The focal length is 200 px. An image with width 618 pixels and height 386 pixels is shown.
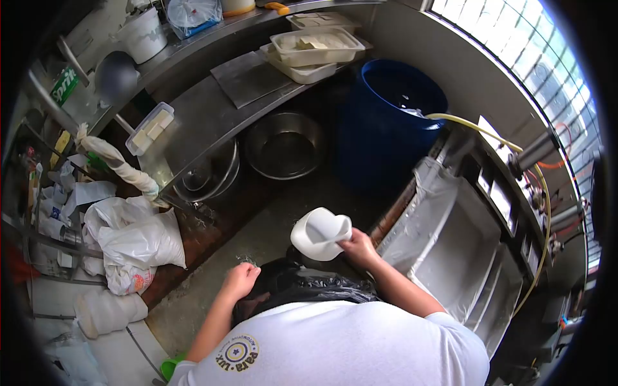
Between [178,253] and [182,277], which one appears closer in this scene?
[178,253]

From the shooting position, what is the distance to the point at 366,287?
0.472 metres

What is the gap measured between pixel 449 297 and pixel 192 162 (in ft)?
4.033

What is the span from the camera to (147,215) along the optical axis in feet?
3.572

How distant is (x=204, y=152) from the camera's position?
77.7 cm

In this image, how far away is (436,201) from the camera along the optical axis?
2.271ft

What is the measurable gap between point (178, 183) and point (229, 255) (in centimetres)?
66.5

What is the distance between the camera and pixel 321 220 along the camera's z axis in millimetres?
645

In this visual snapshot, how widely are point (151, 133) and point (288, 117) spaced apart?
0.945 m

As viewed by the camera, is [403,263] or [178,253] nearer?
[403,263]

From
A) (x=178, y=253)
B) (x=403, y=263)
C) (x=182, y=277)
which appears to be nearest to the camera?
(x=403, y=263)

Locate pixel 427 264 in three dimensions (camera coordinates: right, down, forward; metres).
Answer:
(0.456, 0.251, 0.606)

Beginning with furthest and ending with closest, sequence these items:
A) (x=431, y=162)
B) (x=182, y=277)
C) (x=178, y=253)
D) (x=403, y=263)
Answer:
(x=182, y=277)
(x=178, y=253)
(x=431, y=162)
(x=403, y=263)

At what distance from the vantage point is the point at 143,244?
0.966 m

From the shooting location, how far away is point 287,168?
161.3 cm

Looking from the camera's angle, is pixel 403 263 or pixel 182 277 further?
pixel 182 277

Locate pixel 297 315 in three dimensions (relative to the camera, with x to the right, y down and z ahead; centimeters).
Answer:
(-1.1, 17.4, 25.5)

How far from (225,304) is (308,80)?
954mm

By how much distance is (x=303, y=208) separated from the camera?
4.880 feet

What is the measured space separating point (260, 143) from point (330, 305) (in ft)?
4.540

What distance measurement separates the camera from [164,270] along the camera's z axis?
46.12 inches

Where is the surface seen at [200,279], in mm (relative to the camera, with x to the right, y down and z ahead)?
(-834, 667, 1334)

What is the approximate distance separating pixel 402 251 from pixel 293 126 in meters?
1.168
